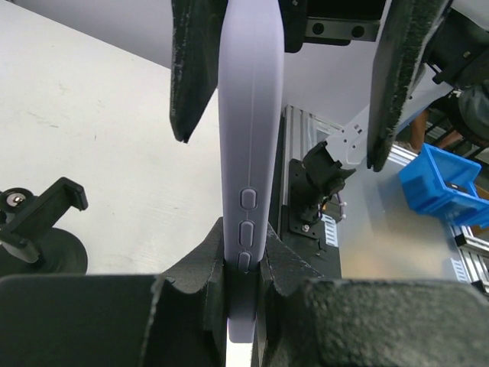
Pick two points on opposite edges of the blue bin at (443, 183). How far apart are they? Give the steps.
Real size ≈ 18.4 cm
Edge pixels: (438, 217), (457, 155)
Apparent size = √((457 − 438)² + (217 − 155)²) = 65 px
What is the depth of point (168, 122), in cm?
63.3
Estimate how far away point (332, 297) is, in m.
0.033
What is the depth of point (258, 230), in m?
0.085
